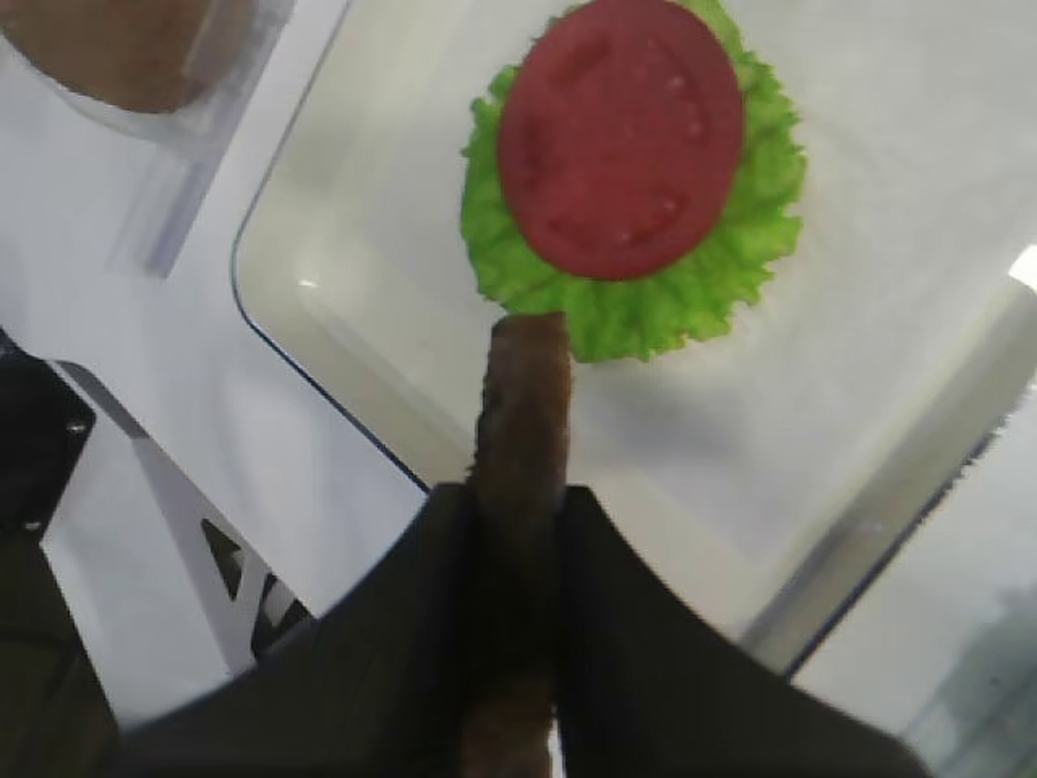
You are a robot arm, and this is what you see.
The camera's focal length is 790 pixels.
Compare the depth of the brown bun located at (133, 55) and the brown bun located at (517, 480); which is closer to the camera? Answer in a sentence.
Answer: Of the brown bun located at (517, 480) and the brown bun located at (133, 55), the one nearer the lens is the brown bun located at (517, 480).
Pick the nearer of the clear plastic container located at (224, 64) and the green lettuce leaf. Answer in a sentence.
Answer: The nearer to the camera, of the clear plastic container located at (224, 64) and the green lettuce leaf, is the green lettuce leaf.
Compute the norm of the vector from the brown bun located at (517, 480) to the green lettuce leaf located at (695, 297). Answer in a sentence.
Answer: Between the brown bun located at (517, 480) and the green lettuce leaf located at (695, 297), the distance is 14.6 centimeters.
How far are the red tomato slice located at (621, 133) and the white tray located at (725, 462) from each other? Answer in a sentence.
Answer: As the crow flies, the red tomato slice located at (621, 133) to the white tray located at (725, 462) is 11.0 centimeters.
